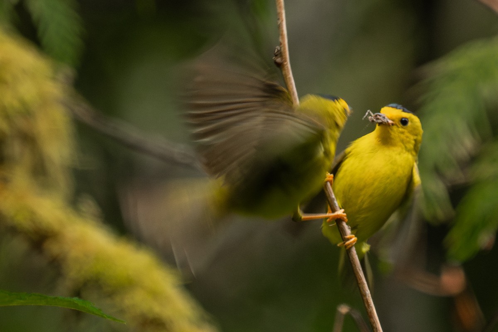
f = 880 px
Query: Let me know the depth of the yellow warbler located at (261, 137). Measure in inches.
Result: 10.8 inches, roughly.
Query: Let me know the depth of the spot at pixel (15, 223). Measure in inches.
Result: 16.2 inches, roughly.
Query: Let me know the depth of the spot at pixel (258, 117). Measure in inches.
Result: 10.7 inches, roughly.
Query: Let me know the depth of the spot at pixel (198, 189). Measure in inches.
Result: 13.5 inches, roughly.
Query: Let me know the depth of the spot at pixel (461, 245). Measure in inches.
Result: 14.2 inches, roughly.
